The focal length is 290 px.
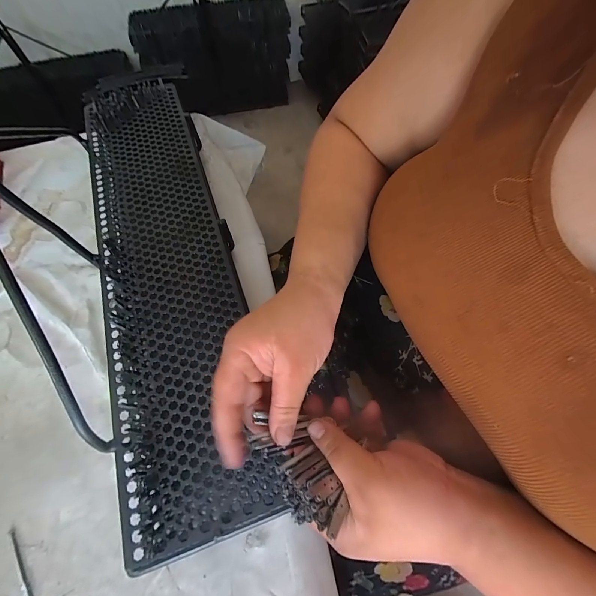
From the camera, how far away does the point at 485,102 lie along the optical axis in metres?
0.179

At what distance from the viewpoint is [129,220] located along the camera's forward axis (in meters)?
0.363

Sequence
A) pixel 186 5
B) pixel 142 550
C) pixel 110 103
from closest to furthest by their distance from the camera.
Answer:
pixel 142 550, pixel 110 103, pixel 186 5

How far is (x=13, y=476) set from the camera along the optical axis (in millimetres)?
306

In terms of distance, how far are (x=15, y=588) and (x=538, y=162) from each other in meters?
0.533

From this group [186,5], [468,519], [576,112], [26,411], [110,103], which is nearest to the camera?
[576,112]

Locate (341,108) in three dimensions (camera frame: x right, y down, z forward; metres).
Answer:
(0.047, -0.201, 0.313)

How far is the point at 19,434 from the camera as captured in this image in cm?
32.3

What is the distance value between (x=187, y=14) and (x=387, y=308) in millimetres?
1445

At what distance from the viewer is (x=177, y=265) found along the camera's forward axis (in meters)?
0.336

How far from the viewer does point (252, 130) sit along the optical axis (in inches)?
55.43

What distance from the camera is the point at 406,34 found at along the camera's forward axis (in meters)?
0.252

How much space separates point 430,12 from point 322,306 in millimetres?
242

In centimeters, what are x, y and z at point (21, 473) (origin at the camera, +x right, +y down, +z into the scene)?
(-28.9, 18.4, 30.7)

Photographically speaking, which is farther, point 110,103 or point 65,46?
point 65,46

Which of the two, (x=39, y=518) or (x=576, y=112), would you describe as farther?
(x=39, y=518)

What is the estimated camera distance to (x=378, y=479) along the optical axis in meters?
0.183

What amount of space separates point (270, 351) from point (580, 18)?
23.8 cm

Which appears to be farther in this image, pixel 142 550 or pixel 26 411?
pixel 26 411

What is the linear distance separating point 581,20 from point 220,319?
1.028 ft

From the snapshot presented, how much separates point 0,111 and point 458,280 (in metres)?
1.829

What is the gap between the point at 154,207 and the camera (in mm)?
371

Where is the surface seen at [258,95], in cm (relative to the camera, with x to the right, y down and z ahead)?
(-19.1, -98.7, 143.0)
